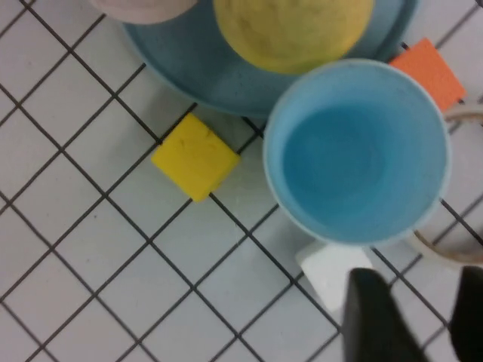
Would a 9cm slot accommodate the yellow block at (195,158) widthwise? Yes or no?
yes
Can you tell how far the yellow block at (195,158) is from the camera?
26.7cm
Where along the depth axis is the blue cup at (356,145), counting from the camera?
27.8cm
